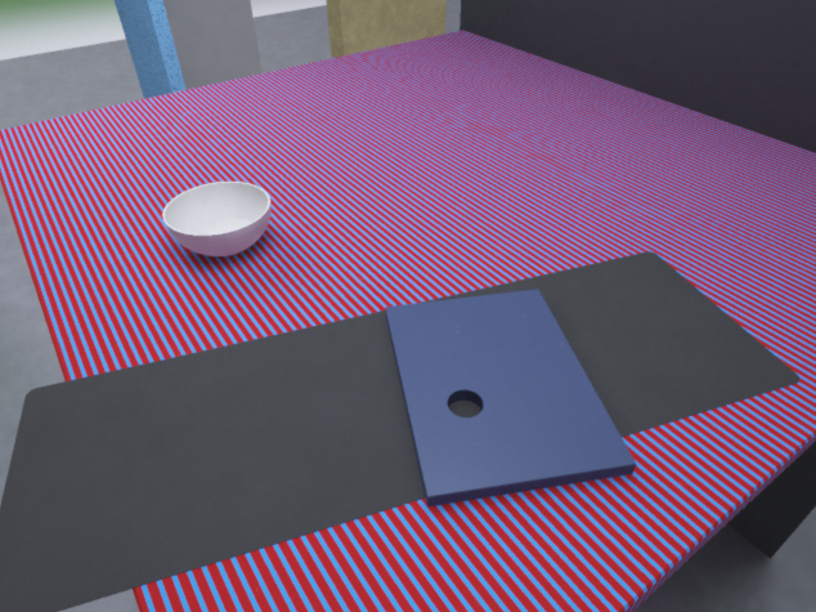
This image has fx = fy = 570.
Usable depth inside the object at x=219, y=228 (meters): 0.039
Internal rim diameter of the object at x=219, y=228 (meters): 0.112
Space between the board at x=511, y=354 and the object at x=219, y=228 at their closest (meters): 0.177
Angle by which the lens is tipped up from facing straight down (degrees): 50
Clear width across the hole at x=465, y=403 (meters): 0.029
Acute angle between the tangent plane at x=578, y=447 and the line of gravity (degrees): 90
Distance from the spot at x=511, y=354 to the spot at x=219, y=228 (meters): 0.381
